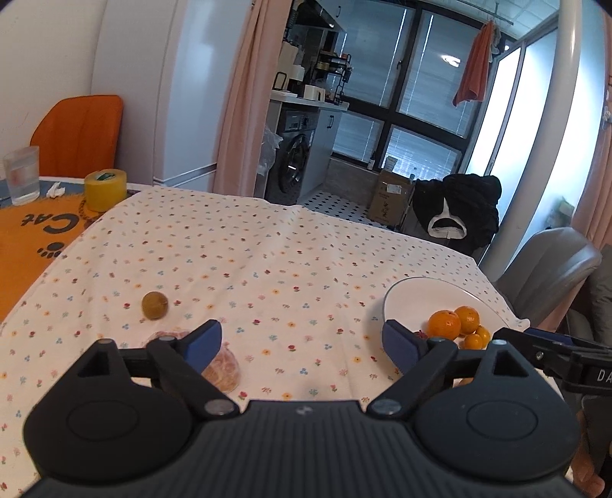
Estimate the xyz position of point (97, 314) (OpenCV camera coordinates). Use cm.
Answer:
(-19.3, 5.5, 21.2)

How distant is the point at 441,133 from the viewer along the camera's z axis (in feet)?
7.429

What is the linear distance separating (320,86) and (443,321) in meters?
2.736

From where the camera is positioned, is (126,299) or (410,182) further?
(410,182)

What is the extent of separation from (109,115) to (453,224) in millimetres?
1413

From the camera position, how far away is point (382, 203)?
2.428m

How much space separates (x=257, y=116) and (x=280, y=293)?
3.432 feet

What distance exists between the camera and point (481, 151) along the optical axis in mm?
1856

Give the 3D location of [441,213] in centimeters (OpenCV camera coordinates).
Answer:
(59.4, -18.5, 111.8)

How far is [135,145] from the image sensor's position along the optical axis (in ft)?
2.692

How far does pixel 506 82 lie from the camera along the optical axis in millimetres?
1422

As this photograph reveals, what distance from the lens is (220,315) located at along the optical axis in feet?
0.895

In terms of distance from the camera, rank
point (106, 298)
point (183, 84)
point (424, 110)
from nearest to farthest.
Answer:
point (106, 298) → point (183, 84) → point (424, 110)

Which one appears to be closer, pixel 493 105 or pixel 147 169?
pixel 147 169

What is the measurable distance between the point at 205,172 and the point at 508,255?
1401 mm

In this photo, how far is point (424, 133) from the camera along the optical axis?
7.692 ft

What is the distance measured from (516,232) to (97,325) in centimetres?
144.5

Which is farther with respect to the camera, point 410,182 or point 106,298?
point 410,182

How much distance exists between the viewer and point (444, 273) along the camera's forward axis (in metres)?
0.463

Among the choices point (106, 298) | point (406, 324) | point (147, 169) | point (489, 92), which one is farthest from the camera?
point (489, 92)

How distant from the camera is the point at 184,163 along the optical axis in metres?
0.939

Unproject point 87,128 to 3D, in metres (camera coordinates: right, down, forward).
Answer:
(-0.784, -0.460, 0.731)

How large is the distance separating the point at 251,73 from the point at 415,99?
193.2 cm
